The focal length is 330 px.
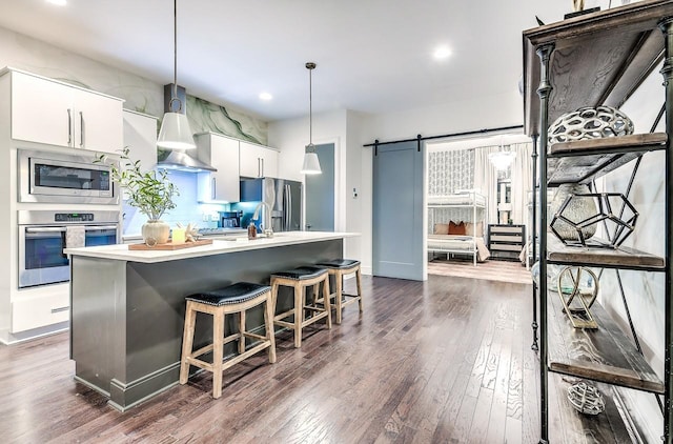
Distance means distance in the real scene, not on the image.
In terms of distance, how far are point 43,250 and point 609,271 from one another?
4477 millimetres

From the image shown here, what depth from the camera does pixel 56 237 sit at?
305 cm

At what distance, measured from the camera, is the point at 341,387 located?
6.95 feet

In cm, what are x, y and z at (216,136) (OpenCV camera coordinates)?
(-176, -125, 489)

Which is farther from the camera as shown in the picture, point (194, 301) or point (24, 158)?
point (24, 158)

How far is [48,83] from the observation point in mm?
3018

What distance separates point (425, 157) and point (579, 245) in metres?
4.22

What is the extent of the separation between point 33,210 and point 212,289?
1.92 meters

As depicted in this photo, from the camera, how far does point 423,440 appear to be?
64.1 inches

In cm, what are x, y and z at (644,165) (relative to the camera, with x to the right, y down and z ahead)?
(141, -26, 154)

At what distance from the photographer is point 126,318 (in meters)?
1.88

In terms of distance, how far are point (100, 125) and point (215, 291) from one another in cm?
240

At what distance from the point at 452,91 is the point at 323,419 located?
4426 millimetres

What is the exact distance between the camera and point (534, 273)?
75.4 inches

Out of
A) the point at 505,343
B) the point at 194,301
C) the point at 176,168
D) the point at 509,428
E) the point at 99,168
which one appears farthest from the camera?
the point at 176,168

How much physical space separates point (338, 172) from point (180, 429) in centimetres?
437

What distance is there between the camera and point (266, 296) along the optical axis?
238 cm

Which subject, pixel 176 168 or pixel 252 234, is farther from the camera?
pixel 176 168

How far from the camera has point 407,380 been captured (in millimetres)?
2217

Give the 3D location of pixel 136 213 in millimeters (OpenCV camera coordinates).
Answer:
(-2420, -108, 4035)

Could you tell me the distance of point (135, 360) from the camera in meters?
1.93

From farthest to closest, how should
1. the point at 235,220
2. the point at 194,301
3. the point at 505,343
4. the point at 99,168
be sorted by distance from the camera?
the point at 235,220 > the point at 99,168 > the point at 505,343 > the point at 194,301

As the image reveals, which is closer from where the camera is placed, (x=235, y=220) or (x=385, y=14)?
(x=385, y=14)
